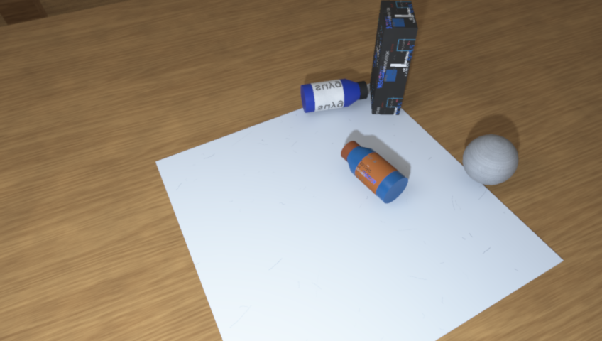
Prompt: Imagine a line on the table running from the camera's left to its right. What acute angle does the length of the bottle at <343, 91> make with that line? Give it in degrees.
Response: approx. 11 degrees

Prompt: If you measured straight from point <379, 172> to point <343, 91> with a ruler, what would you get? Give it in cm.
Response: approx. 17.7 centimetres

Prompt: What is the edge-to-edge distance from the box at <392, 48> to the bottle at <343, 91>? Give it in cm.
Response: approx. 0.8 centimetres

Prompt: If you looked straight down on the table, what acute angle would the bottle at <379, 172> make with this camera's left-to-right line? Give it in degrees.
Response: approx. 54 degrees

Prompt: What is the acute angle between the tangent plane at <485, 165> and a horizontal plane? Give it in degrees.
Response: approx. 64 degrees

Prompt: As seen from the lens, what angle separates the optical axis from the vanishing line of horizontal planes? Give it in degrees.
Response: approx. 50 degrees

